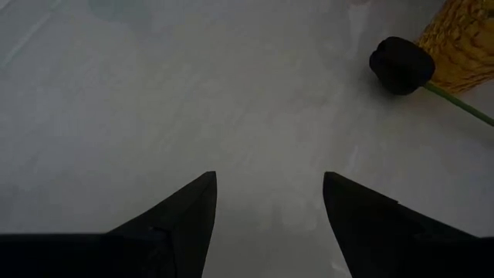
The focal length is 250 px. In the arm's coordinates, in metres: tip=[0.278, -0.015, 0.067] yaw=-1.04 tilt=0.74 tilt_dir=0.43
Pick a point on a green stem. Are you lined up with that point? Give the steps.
Green stem: pixel (436, 89)
Where the gripper would land if lowered straight down: (254, 207)
Error right in the image ≈ 0.141 m
Error up in the image ≈ 0.086 m
Image right, in the arm's axes = (cos(yaw), sin(yaw)) = (cos(-1.04), sin(-1.04)) = (0.506, -0.862)
Image up, in the arm's axes = (-sin(yaw), cos(yaw)) = (0.862, 0.506)
Move = error right · image right + error up · image up = 0.141 · (0.506, -0.862) + 0.086 · (0.862, 0.506) = (0.145, -0.078) m
Target = tip + move = (0.278, -0.015) + (0.145, -0.078) = (0.423, -0.093) m
Length of the move = √(0.145² + (-0.078)²) = 0.165 m
Lined up (within 0.02 m)? 0.165 ≥ 0.02, so no
